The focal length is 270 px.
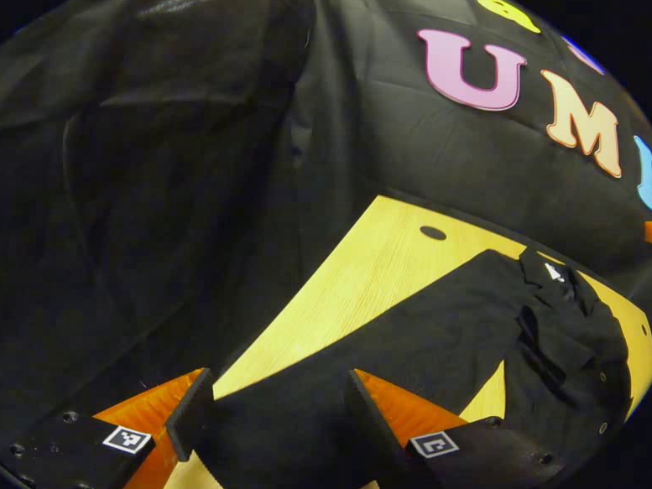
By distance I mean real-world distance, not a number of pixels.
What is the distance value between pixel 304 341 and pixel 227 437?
11.6 cm

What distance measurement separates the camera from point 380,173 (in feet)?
2.566

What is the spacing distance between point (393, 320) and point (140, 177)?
1.106ft

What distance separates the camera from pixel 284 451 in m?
0.119

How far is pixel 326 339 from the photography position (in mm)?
226

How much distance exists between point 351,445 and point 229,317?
1.676 ft

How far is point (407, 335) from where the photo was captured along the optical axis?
0.233 meters

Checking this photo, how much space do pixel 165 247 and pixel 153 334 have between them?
161 millimetres

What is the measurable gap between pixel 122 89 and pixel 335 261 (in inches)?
14.10

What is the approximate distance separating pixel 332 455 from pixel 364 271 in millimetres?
241

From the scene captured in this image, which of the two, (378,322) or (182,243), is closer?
(378,322)

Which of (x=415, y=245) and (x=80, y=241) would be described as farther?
(x=415, y=245)

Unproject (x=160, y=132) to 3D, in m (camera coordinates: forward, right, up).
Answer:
(0.258, -0.196, 0.165)

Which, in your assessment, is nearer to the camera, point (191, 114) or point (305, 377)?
point (305, 377)

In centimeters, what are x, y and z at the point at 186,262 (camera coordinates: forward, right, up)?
(38.3, -22.2, -3.1)

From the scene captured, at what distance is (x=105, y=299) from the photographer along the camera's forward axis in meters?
0.234

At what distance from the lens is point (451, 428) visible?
6.7 cm

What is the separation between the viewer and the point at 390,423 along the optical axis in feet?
0.271

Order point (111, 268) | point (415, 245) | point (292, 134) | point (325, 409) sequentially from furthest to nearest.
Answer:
1. point (292, 134)
2. point (415, 245)
3. point (111, 268)
4. point (325, 409)

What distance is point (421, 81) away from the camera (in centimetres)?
58.9

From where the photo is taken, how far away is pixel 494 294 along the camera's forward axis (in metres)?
0.313

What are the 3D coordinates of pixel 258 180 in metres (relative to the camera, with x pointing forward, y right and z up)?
(0.609, -0.158, 0.176)

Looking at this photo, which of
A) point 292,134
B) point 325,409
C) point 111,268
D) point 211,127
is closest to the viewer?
point 325,409
